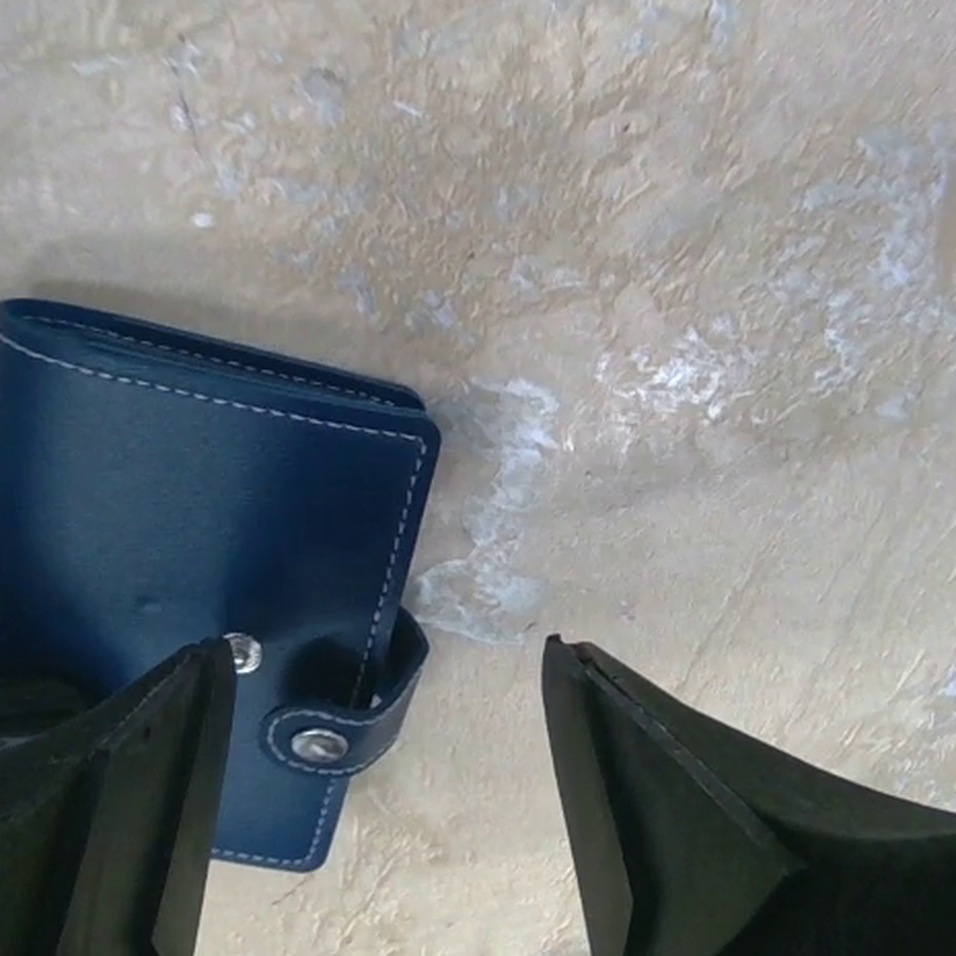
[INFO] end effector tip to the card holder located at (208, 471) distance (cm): 4.0
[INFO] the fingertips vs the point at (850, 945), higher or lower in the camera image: higher
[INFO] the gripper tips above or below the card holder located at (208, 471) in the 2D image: below
